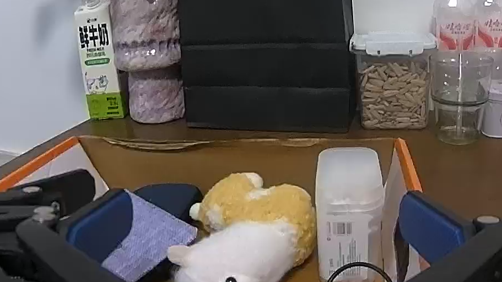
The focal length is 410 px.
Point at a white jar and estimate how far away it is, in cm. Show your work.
Position in the image: (347, 174)
Edges: (316, 215), (382, 215)
Apparent size = 382 − 316 = 66 px
Physical size ≈ 4.2 cm
Depth = focal length × physical size / apparent size = 410 × 4.2 / 66 = 26.1 cm
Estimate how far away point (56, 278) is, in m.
0.065
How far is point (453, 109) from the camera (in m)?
0.511
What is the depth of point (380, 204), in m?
0.248
